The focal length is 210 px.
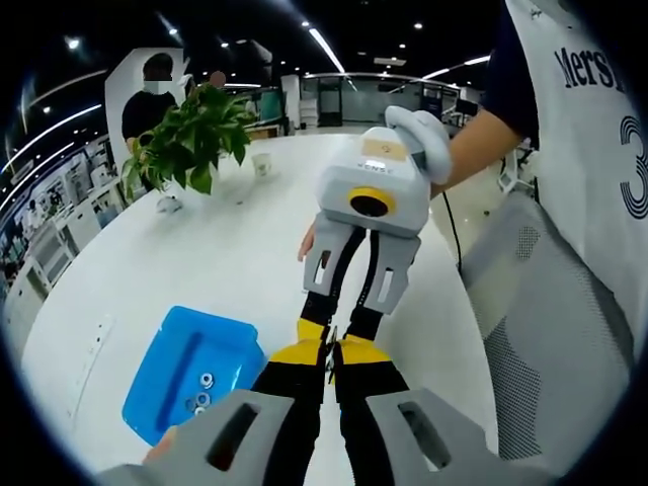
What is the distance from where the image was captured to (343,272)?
0.551 ft

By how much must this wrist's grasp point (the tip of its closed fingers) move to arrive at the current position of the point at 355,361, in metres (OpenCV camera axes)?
(0.009, -0.006, -0.031)

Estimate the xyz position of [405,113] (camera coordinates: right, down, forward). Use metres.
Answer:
(0.052, -0.087, 0.116)

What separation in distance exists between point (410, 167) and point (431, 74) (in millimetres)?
6649

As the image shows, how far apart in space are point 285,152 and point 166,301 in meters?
0.937

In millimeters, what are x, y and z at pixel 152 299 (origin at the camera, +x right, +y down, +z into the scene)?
(-308, 96, 272)

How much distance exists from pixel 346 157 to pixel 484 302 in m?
0.300

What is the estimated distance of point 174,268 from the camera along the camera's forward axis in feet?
1.106

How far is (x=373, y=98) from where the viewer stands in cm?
488.8

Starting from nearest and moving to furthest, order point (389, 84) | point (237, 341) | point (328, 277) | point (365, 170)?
point (365, 170) < point (328, 277) < point (237, 341) < point (389, 84)

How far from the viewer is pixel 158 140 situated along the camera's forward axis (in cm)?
34.8

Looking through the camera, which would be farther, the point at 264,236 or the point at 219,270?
the point at 264,236

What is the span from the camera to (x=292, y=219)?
45.8cm

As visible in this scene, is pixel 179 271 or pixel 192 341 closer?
pixel 192 341

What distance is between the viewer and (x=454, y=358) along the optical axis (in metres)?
0.193

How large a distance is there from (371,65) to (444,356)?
6436 mm

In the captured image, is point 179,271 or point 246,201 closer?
point 179,271

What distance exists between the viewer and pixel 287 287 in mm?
304

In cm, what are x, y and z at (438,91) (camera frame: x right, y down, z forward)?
(308.1, -424.9, 420.8)

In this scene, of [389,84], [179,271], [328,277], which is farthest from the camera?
[389,84]

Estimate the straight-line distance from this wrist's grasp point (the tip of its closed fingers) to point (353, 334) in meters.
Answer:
0.034

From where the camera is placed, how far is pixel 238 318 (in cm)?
25.7

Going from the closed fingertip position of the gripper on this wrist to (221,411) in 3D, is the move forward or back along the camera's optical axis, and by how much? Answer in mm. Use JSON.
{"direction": "back", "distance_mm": 73}

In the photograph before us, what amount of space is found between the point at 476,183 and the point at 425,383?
3.755 m

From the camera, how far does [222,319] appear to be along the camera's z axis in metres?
0.195

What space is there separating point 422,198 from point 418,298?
0.203 m

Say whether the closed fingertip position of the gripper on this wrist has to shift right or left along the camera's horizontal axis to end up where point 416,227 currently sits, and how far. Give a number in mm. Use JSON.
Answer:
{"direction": "right", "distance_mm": 55}
